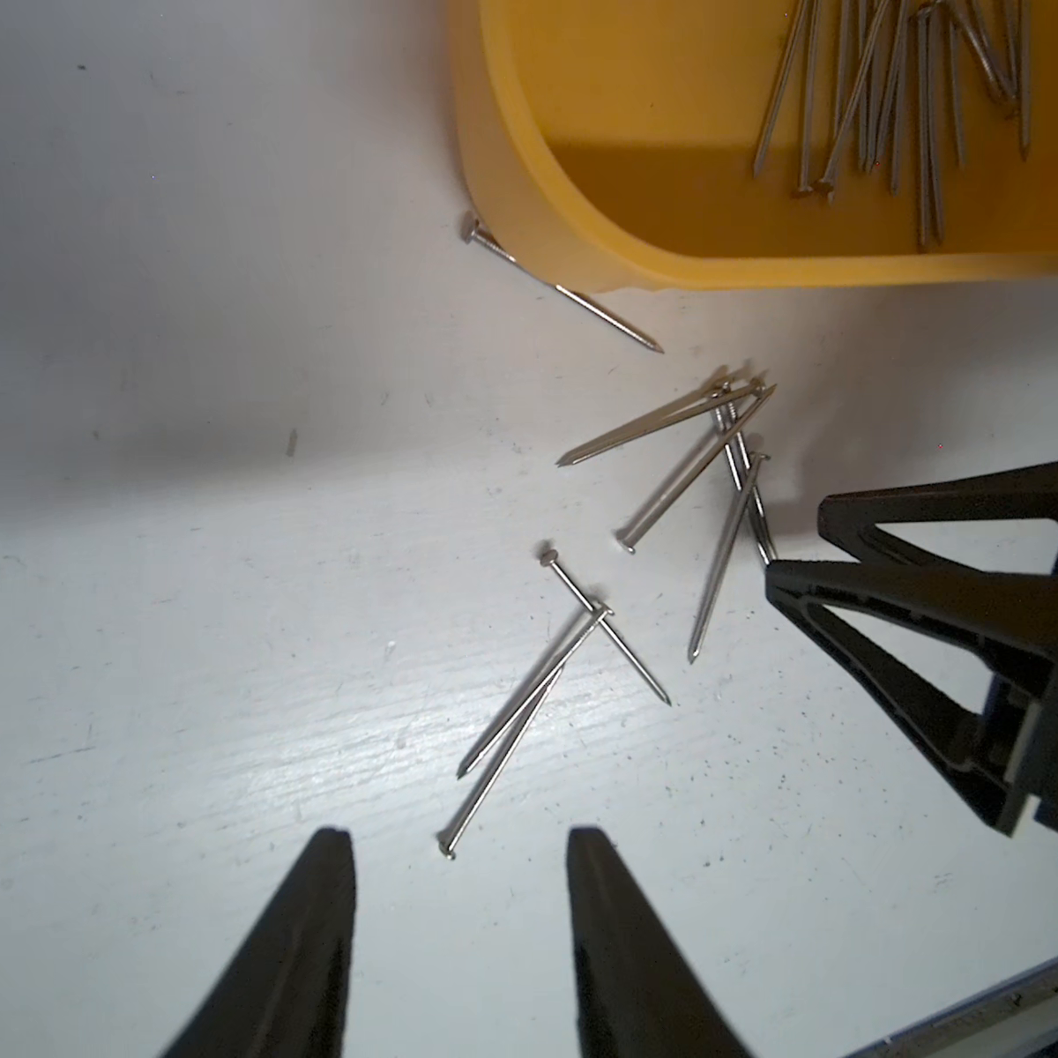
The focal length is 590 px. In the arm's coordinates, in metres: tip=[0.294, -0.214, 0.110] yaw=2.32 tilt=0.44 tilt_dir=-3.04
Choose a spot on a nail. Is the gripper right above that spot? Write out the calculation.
Nail: at (473, 233)
Spot straight below the gripper: (383, 648)
Gap right in the image ≈ 0.029 m
Gap up in the image ≈ 0.119 m
Image right, in the arm's axes = (cos(yaw), sin(yaw)) = (cos(2.32), sin(2.32)) = (-0.681, 0.732)
Image up, in the arm's axes = (-sin(yaw), cos(yaw)) = (-0.732, -0.681)
Move = gap right * image right + gap up * image up = 0.029 * (-0.681, 0.732) + 0.119 * (-0.732, -0.681) = (-0.107, -0.060) m
Goal = tip + move = (0.294, -0.214) + (-0.107, -0.060) = (0.187, -0.274) m
Length of the move = sqrt((-0.107)^2 + (-0.060)^2) = 0.123 m
Lined up (within 0.02 m)? 0.123 >= 0.02, so no
